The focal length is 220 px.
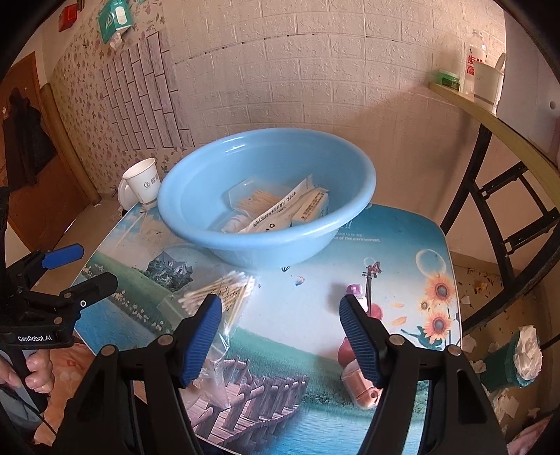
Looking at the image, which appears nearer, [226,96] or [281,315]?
[281,315]

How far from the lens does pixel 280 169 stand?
340 mm

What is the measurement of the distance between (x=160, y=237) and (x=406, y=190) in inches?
29.90

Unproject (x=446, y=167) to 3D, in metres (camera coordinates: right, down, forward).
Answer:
(0.559, -0.245, 0.528)

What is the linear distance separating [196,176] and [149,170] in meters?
0.129

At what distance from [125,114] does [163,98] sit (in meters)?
0.348

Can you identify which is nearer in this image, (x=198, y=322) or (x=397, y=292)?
(x=198, y=322)

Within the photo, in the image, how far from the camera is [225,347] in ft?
0.572

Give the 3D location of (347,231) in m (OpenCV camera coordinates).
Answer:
(0.091, -0.012, 0.280)

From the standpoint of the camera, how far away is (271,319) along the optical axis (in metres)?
0.207

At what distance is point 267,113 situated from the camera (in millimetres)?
641

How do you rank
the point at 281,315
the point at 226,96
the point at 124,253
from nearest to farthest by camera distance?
the point at 281,315
the point at 124,253
the point at 226,96

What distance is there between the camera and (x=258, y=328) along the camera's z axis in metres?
0.201

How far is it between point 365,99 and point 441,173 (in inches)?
14.05

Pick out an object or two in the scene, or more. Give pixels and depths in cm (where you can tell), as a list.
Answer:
- light blue basin (266, 245): 15.2 cm
- pink violin-shaped bottle (368, 308)
- paper cup (145, 182): 32.7 cm

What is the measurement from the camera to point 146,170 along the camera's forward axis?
315mm

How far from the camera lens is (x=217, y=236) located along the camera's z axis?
155 millimetres

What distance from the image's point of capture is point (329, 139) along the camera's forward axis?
283mm
